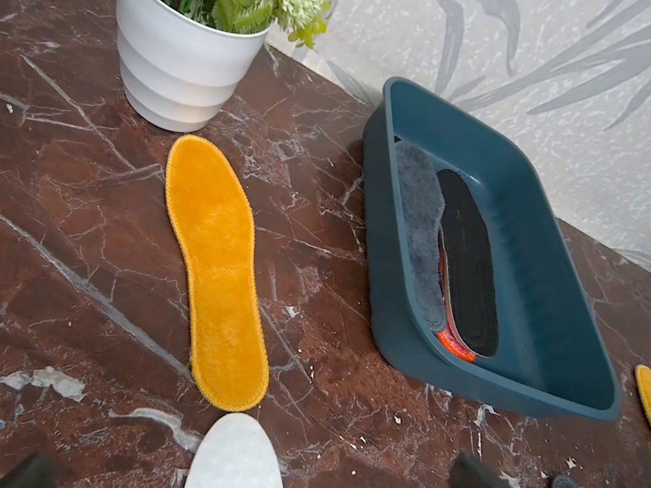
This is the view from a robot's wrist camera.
The depth of pixel x=328, y=465 is 11.3 in.
Pixel x=632, y=390 sits 22.8 in from the camera.
Measured from the camera, pixel x=379, y=341 is 13.8 in away.
The 3D distance between pixel x=380, y=290 and pixel x=379, y=341 comes to 1.6 in.
The camera sees pixel x=469, y=340 at a depth of 15.6 in.
The distance between the lens and pixel x=440, y=422 is 14.5 in.
From the viewpoint of this photo, pixel x=380, y=290 is 14.1 in away.
